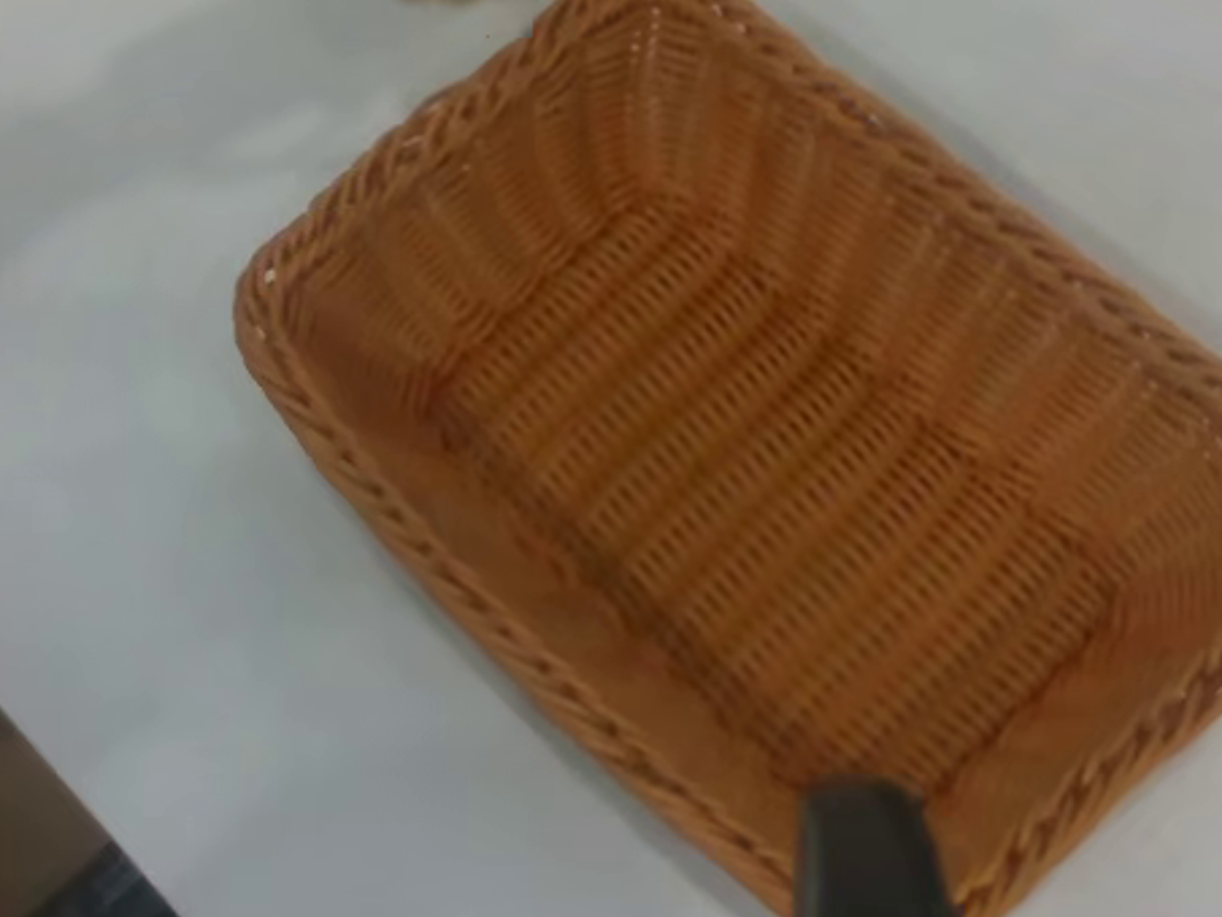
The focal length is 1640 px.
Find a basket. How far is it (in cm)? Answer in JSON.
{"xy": [788, 458], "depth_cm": 55.6}
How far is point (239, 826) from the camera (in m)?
0.544
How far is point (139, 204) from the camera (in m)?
0.638
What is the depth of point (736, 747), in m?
0.514
